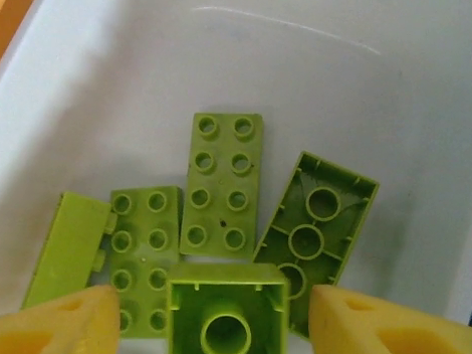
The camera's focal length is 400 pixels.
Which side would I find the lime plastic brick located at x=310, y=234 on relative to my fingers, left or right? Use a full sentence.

Relative to the end effector, the lime plastic brick located at x=310, y=234 falls on the right.

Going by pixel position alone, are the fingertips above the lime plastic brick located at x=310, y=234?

No.

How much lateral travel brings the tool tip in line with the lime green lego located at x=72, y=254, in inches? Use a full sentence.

Seen from the wrist camera, the lime green lego located at x=72, y=254 is offset from the fingertips by 2 inches left.

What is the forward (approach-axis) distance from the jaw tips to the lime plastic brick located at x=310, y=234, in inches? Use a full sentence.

Looking down the gripper's axis, the fingertips are behind the lime plastic brick located at x=310, y=234 by 2 inches.

